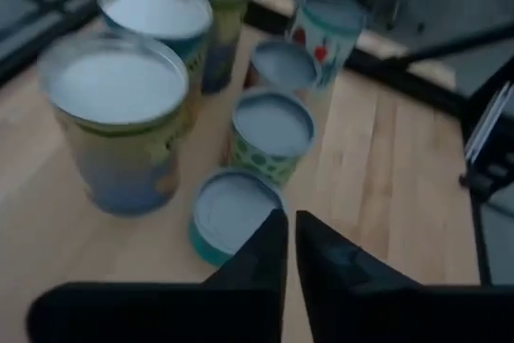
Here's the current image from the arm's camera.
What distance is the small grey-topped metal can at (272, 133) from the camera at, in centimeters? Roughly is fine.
Its depth is about 23 cm.

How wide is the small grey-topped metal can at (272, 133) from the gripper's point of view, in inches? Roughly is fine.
About 2 in.

